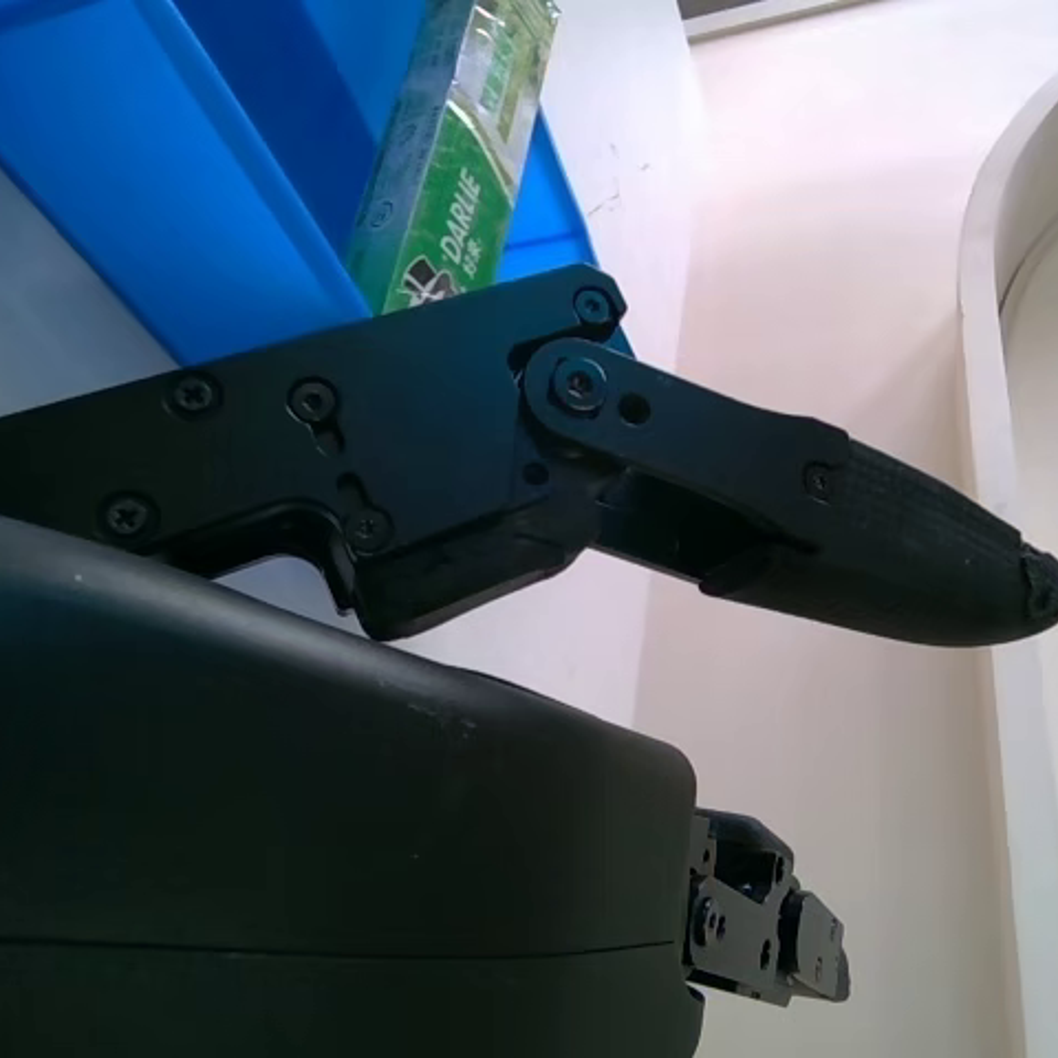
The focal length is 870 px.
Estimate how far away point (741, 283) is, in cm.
103.0
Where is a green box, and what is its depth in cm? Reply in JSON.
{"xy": [435, 210], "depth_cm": 23.8}
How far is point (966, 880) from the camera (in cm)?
70.2
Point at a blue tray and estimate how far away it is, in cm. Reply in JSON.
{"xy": [195, 137], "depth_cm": 18.3}
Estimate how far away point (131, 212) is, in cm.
20.5
